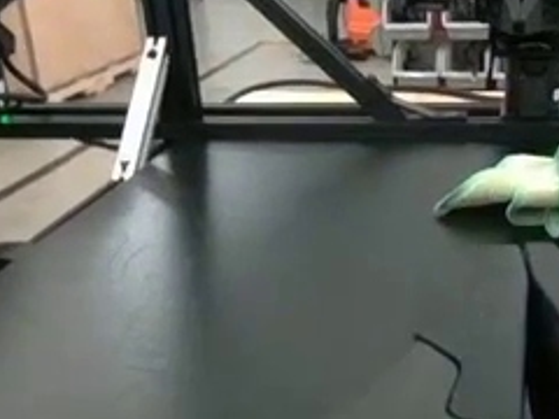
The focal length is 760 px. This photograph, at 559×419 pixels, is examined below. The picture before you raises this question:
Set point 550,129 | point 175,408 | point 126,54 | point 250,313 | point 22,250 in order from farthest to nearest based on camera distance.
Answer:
point 126,54, point 550,129, point 22,250, point 250,313, point 175,408

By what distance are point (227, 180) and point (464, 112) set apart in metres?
0.245

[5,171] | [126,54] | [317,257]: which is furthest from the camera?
[126,54]

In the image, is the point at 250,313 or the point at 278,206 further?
the point at 278,206

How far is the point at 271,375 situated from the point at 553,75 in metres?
0.430

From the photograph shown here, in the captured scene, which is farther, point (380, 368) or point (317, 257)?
point (317, 257)

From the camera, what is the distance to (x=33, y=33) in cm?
356.5

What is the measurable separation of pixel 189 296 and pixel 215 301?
0.058 feet

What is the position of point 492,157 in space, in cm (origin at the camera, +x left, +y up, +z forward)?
(-19.0, 4.6, 65.7)

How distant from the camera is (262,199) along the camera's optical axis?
632 millimetres

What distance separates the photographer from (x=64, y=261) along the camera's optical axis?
56.7 cm

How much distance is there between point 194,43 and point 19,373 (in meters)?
0.425

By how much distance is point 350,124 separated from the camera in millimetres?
747

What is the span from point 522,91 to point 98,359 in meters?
0.447

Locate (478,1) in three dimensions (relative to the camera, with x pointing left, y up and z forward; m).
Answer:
(-0.145, 0.153, 0.532)

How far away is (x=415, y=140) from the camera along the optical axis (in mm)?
717

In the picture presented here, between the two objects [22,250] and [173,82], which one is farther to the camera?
[173,82]

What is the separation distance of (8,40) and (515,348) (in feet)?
2.861

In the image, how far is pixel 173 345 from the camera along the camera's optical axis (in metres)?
0.452

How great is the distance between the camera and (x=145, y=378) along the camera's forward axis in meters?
0.428

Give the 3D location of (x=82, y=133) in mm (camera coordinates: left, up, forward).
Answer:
(199, 81, 851)

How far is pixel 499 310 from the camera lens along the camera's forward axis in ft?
0.261

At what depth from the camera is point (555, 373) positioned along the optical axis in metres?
0.080
